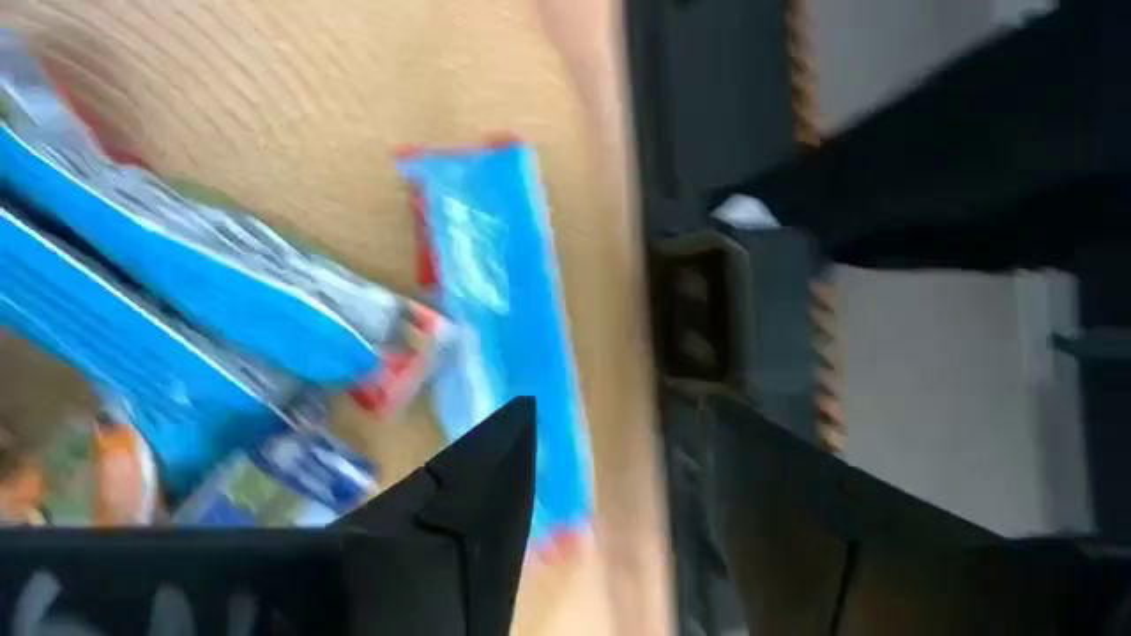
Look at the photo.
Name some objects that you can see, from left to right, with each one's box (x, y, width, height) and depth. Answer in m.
- colorful candy wrapper: [0, 415, 159, 111], 0.123 m
- blue snack packet: [0, 200, 299, 296], 0.129 m
- colorful candy wrapper: [173, 429, 203, 97], 0.137 m
- colorful candy wrapper: [350, 300, 106, 119], 0.141 m
- blue snack packet: [399, 143, 195, 406], 0.146 m

